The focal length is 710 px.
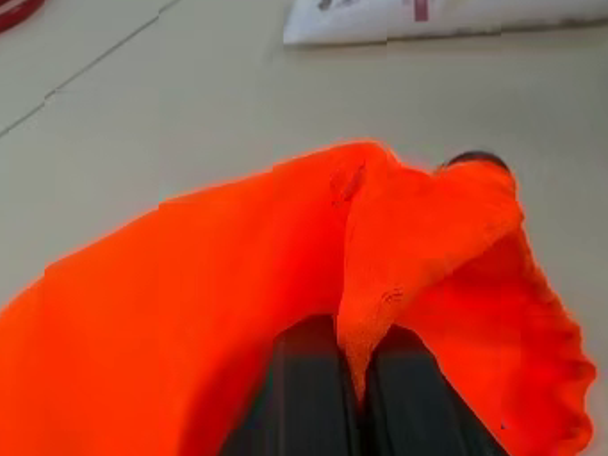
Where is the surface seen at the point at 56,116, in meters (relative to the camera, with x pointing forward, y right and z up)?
(0.341, -0.120, 0.054)

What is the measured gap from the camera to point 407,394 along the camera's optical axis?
7.1 centimetres

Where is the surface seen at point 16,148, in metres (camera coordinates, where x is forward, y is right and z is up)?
(0.324, -0.132, 0.037)

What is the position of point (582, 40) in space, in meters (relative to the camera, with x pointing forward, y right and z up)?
(0.316, 0.120, 0.081)

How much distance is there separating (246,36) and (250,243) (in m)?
0.272

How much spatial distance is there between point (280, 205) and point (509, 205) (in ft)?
0.120

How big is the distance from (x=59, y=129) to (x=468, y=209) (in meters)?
0.273

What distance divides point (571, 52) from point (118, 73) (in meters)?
0.213

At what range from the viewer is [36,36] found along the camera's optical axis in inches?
16.19

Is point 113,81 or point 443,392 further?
point 113,81

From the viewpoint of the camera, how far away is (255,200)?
0.404 ft

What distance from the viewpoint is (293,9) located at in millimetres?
371

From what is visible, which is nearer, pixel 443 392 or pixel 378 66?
pixel 443 392

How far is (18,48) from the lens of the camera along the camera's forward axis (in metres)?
0.403

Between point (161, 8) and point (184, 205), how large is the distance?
30.7 cm

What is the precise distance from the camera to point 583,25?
1.065 ft

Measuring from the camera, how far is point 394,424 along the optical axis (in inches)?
2.66

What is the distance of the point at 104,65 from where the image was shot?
1.221ft

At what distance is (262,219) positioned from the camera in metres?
0.118

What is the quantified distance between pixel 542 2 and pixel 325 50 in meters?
0.098
